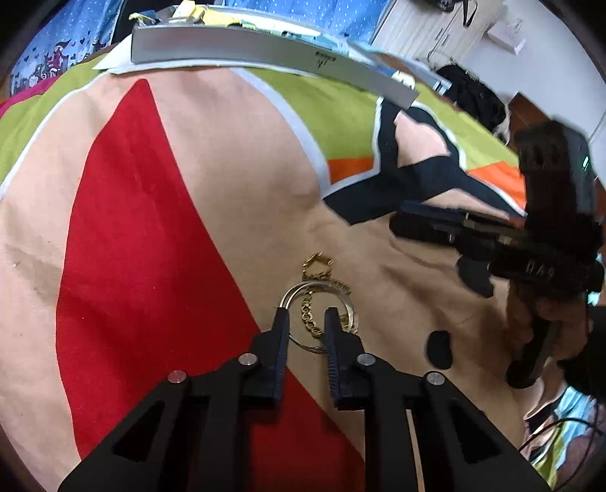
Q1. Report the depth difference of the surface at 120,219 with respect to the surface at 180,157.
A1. -31 millimetres.

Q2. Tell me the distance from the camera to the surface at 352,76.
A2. 197 millimetres.

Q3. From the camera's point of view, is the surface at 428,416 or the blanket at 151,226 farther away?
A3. The blanket at 151,226.

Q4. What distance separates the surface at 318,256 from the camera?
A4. 157 millimetres.

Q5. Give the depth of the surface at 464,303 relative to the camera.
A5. 178 millimetres.

